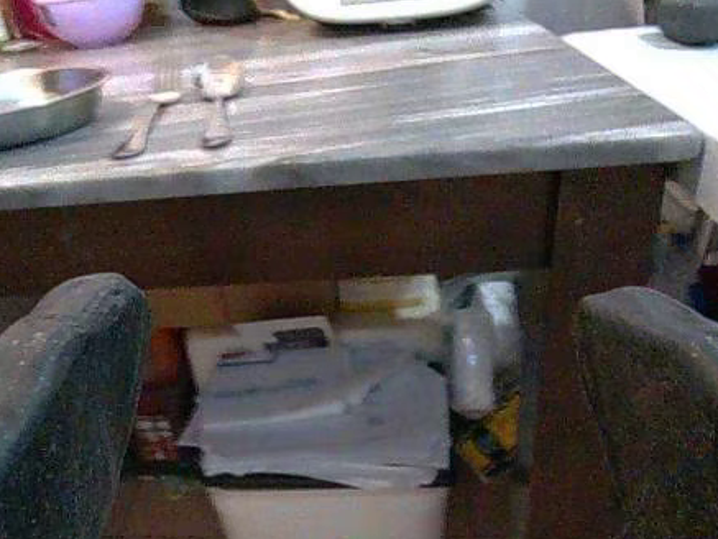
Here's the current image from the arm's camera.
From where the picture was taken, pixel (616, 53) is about twenty-three inches away.
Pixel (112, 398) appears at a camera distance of three inches.
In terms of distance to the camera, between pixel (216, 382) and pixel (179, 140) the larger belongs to pixel (216, 382).
